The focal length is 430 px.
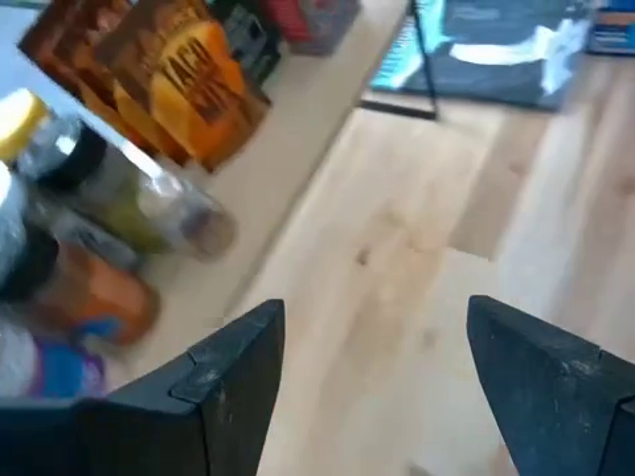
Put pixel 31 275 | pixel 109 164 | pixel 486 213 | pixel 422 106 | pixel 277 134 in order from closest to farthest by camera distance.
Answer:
1. pixel 31 275
2. pixel 109 164
3. pixel 277 134
4. pixel 486 213
5. pixel 422 106

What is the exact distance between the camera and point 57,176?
23.8 cm

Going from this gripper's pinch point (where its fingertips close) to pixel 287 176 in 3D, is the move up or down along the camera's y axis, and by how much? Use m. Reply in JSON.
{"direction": "up", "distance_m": 0.064}

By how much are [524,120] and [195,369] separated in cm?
44.9

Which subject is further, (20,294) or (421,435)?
(421,435)

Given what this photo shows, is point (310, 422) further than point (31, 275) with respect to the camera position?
Yes

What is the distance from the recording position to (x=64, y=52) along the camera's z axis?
28.2 cm

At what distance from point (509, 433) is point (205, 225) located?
0.224m

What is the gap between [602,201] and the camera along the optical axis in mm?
364

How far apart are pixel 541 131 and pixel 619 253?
14.2cm

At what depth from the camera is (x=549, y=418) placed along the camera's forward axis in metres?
0.070

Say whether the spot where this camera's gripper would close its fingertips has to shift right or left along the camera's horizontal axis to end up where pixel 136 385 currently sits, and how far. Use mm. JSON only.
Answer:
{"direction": "left", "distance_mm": 41}

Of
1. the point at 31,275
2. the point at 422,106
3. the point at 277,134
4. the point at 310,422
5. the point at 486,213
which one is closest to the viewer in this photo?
the point at 31,275

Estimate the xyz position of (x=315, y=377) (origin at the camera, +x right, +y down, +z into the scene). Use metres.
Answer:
(-0.002, 0.127, 0.388)

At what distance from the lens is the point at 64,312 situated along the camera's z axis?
0.235m

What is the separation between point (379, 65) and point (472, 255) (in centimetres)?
18.5

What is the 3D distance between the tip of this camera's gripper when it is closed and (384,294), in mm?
297

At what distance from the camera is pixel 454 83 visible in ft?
1.553

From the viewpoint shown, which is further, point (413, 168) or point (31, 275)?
point (413, 168)

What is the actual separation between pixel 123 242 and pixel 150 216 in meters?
0.054

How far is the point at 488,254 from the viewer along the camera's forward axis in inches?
14.97

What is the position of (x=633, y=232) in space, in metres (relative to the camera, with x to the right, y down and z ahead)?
(0.263, -0.005, 0.344)

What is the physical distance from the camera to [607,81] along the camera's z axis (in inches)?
16.29

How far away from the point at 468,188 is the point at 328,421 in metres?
0.254

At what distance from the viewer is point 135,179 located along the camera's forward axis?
0.274 metres

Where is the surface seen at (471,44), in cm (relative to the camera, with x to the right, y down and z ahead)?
(17.9, -22.5, 49.0)

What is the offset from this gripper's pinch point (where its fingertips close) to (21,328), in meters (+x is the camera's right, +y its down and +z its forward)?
(-0.165, 0.026, 0.113)
